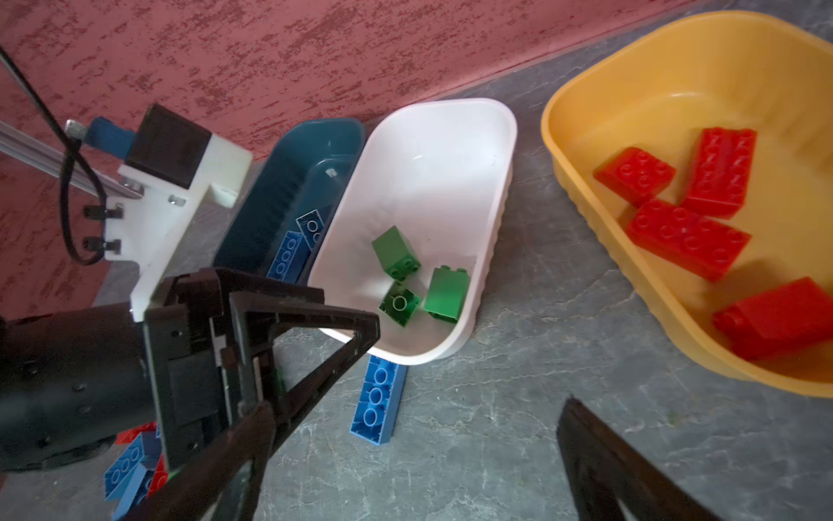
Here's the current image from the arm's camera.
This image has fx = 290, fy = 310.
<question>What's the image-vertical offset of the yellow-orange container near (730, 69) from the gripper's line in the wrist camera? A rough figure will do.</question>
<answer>Approximately 10 cm up.</answer>
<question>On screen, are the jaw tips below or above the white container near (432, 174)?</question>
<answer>The jaw tips appear below the white container near (432, 174) in the picture.</answer>
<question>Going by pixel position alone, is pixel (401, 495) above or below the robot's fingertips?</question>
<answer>Pixel (401, 495) appears below the robot's fingertips in the picture.</answer>
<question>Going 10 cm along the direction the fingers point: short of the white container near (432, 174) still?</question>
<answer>Yes</answer>
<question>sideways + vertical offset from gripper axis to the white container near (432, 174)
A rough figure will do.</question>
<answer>Go 3 cm right and 1 cm up.</answer>
